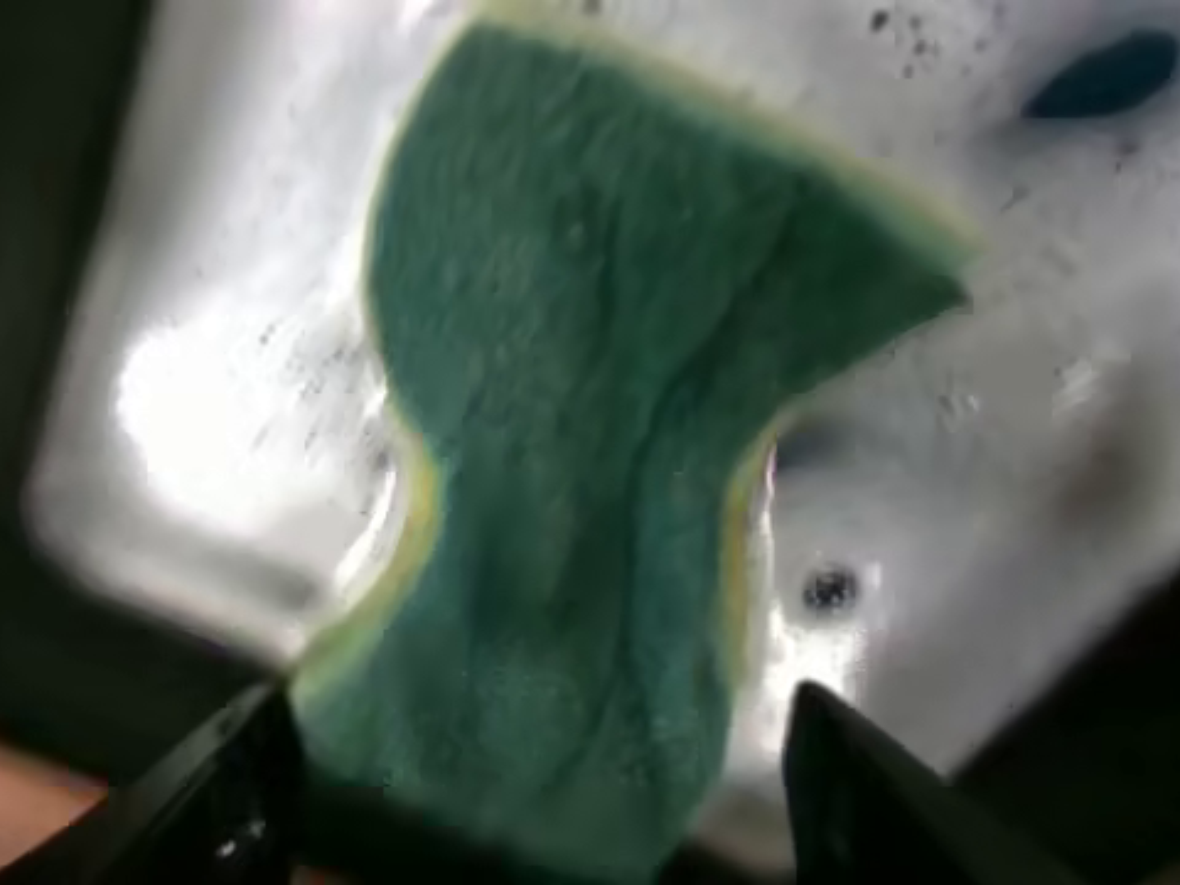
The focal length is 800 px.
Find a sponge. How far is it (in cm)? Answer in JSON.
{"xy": [642, 266], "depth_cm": 10.9}
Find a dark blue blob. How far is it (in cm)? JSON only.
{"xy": [1122, 72], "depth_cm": 10.3}
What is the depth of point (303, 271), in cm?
12.2
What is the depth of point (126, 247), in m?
0.12
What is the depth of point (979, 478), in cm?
13.0
